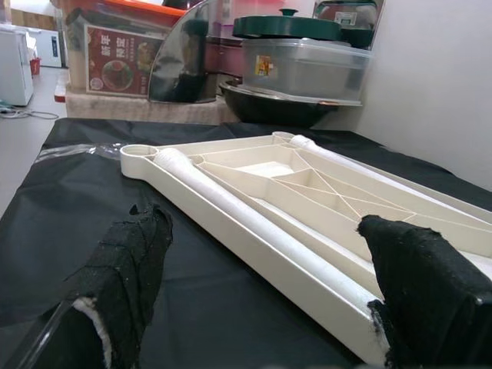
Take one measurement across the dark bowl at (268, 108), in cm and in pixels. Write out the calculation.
True size ≈ 26.7 cm
Edge pixels: (225, 98), (318, 121)
Size in pixels = √((318 − 225)² + (121 − 98)²) = 96 px
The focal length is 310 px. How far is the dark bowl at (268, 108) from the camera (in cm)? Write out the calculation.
Distance from the camera = focal length × true size ÷ size in pixels = 310 × 26.7 ÷ 96 = 86.2 cm
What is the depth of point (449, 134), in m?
0.690
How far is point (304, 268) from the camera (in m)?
0.254
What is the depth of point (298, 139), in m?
0.595
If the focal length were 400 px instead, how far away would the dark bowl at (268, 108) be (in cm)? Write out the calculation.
Distance from the camera = focal length × true size ÷ size in pixels = 400 × 26.7 ÷ 96 = 111.2 cm
